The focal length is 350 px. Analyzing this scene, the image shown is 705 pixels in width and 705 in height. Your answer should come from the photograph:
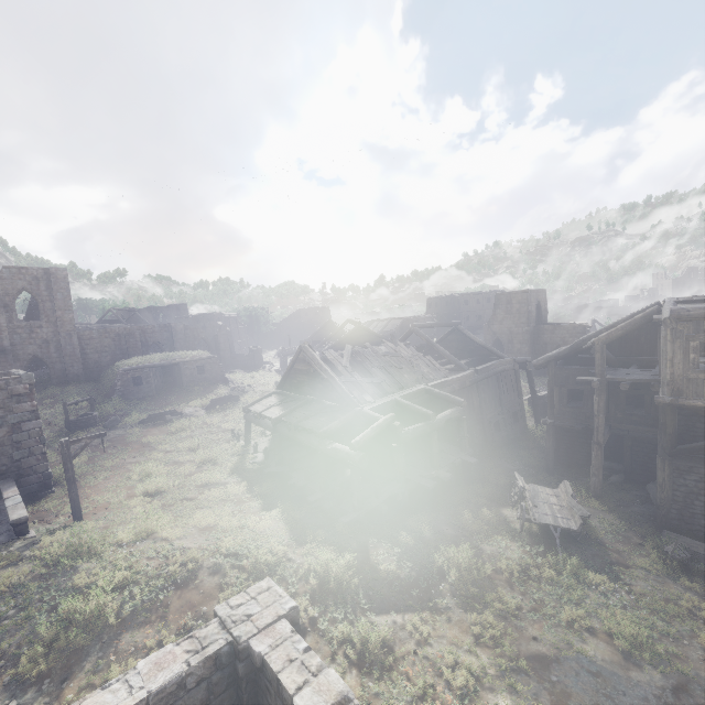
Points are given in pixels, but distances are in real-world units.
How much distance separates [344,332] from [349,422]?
29.6 meters

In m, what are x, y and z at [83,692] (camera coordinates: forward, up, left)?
(7.70, -7.42, 5.88)

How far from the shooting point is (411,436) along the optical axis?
15.6m

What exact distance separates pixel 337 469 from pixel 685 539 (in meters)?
13.7

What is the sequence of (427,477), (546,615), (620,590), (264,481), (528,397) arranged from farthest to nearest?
(528,397) → (264,481) → (427,477) → (620,590) → (546,615)

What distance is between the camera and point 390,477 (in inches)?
632

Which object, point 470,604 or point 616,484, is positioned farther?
point 616,484

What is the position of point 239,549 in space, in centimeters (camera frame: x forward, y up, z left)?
(1176, -656, 377)

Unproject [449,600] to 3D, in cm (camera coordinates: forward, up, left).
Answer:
(1038, -732, -287)

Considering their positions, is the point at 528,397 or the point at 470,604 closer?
the point at 470,604

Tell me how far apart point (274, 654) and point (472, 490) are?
12800 millimetres

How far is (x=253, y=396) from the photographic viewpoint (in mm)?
31984

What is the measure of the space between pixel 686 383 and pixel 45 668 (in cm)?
1944

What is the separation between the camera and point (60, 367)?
1302 inches

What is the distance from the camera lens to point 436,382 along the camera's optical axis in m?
20.2

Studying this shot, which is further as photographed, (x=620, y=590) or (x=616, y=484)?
(x=616, y=484)

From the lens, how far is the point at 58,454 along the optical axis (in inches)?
847

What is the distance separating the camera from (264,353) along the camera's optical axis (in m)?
79.2

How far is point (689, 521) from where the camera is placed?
1360 centimetres

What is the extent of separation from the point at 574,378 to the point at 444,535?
1092cm

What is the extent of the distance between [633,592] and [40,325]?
4367 centimetres

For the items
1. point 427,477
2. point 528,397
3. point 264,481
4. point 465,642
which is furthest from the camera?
point 528,397

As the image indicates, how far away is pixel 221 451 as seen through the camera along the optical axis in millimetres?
21578
